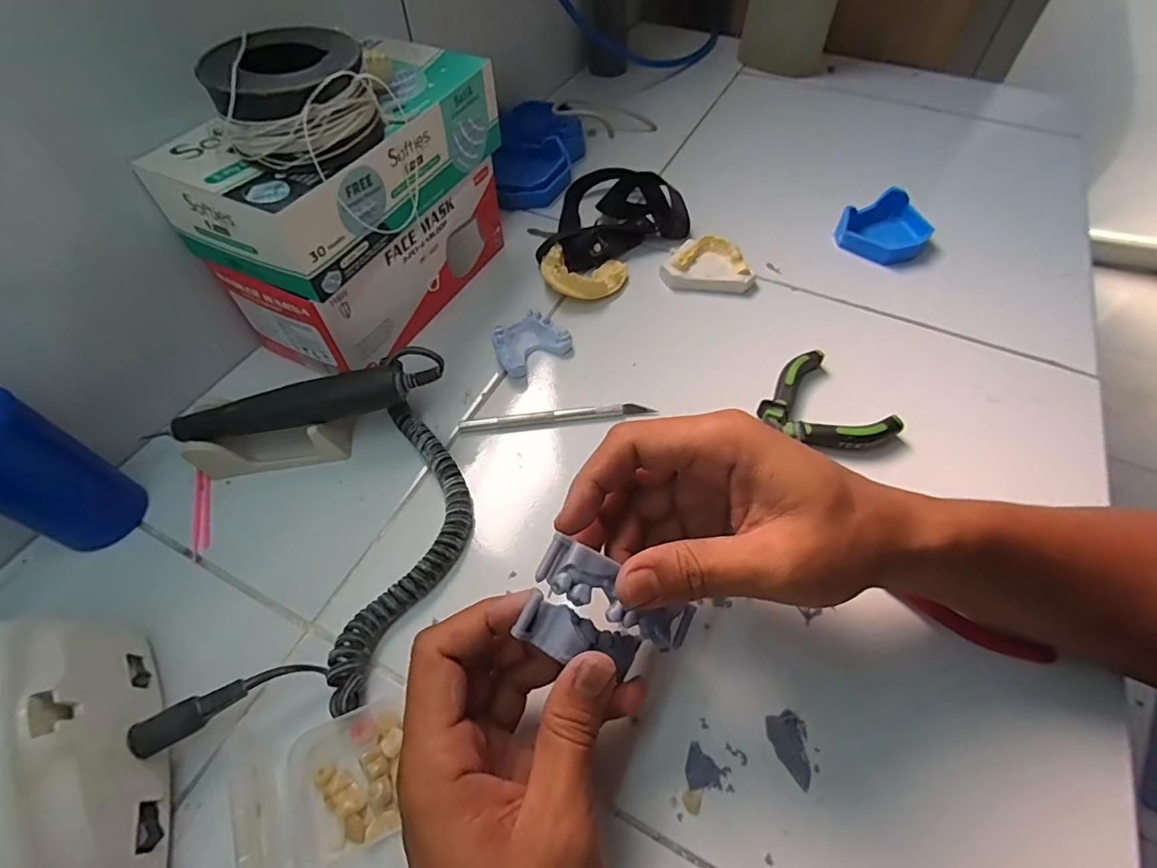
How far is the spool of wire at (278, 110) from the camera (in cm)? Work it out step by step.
Edges: (208, 96), (378, 96)
True size parallel to the image plane ≈ 9.4 cm
Size in the image = 378 - 208 = 170 px
Focal length ≈ 530 px
Distance = focal length × true size / size in the image = 530 × 9.4 / 170 = 29.3 cm
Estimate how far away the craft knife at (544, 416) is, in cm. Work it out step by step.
Edges: (457, 429), (649, 407)
True size parallel to the image plane ≈ 13.6 cm
Size in the image = √((649 - 457)² + (429 - 407)²) = 193 px
Distance = focal length × true size / size in the image = 530 × 13.6 / 193 = 37.3 cm
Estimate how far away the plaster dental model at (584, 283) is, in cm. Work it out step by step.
Edges: (540, 263), (623, 286)
True size parallel to the image plane ≈ 7.4 cm
Size in the image = √((623 - 540)² + (286 - 263)²) = 86 px
Distance = focal length × true size / size in the image = 530 × 7.4 / 86 = 45.6 cm
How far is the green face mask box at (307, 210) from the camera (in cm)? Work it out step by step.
Edges: (168, 222), (489, 61)
True size parallel to the image plane ≈ 24.3 cm
Size in the image = √((489 - 168)² + (222 - 61)²) = 359 px
Distance = focal length × true size / size in the image = 530 × 24.3 / 359 = 35.9 cm
